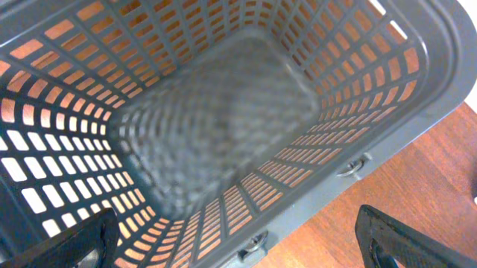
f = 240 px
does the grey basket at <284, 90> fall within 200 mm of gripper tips no
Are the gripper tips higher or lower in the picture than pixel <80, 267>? higher
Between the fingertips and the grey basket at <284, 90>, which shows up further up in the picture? the grey basket at <284, 90>
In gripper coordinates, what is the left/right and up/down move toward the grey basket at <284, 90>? right by 85 mm and down by 56 mm
